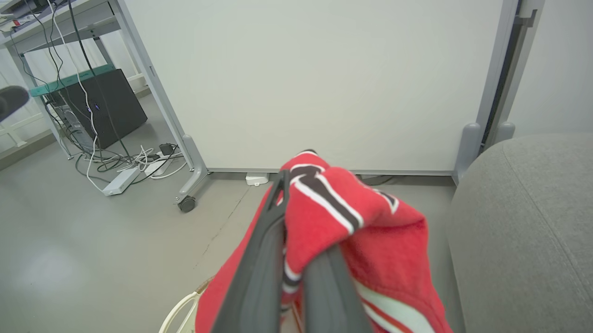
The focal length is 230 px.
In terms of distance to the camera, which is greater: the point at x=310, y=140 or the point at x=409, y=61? Out of the point at x=310, y=140 and the point at x=409, y=61, the one further from the camera is the point at x=310, y=140.
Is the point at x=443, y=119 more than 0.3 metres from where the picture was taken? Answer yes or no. Yes
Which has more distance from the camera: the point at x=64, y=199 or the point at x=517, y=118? Between the point at x=517, y=118 and the point at x=64, y=199, the more distant from the lens is the point at x=64, y=199.
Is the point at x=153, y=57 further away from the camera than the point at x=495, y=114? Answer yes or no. Yes
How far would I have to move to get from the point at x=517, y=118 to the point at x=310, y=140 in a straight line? Straight-line distance, the point at x=517, y=118 to the point at x=310, y=140: 0.567 metres.
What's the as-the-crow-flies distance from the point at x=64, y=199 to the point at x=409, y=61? Measured point to point, the point at x=64, y=199 and the point at x=409, y=61 are 1.676 metres apart.
